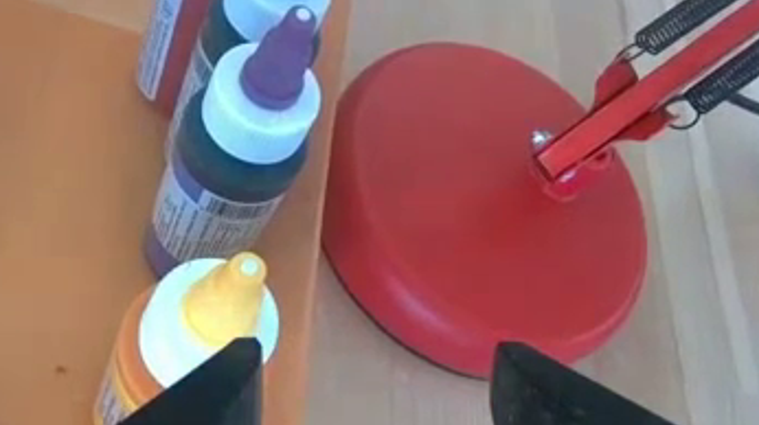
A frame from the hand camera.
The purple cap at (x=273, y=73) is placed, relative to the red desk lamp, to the left in this shot.
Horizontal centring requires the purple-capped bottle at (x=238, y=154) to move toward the right.
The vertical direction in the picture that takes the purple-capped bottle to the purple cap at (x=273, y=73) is up.
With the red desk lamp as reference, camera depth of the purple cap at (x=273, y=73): closer.
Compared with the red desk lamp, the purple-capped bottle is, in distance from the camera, closer.
